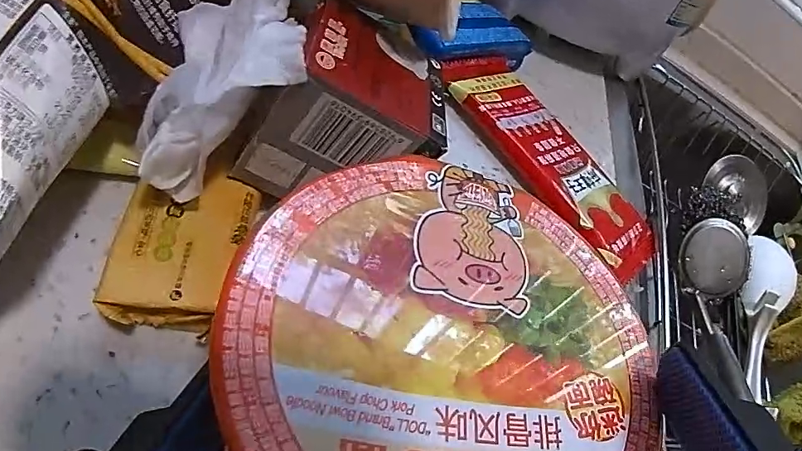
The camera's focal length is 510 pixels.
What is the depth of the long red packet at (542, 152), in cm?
25.8
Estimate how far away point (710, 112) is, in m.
0.44
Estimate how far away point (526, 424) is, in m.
0.09
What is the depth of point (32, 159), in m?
0.09
